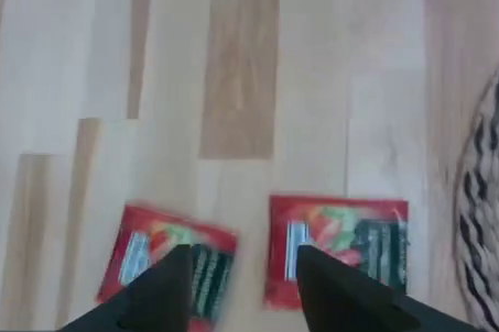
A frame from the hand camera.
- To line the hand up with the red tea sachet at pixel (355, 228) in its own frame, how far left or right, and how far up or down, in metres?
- 0.071 m to the right and 0.032 m down
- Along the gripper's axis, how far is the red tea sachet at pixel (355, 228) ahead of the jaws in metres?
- 0.086 m
